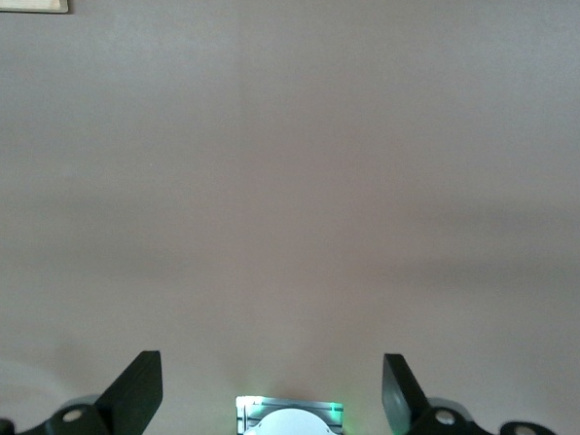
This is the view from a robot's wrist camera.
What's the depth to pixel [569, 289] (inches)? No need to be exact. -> That's 22 inches.
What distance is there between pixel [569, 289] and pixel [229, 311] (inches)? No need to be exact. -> Around 21 inches.
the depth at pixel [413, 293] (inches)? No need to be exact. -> 23 inches from the camera.
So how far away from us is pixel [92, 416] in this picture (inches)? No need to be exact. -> About 4 inches from the camera.
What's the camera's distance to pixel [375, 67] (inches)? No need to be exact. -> I'd estimate 20 inches.
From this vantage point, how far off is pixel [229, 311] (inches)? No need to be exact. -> It's 25 inches away.
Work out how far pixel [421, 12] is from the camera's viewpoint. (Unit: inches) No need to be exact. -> About 19 inches from the camera.
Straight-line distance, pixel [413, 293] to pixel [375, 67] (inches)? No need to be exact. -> Roughly 14 inches in a straight line.
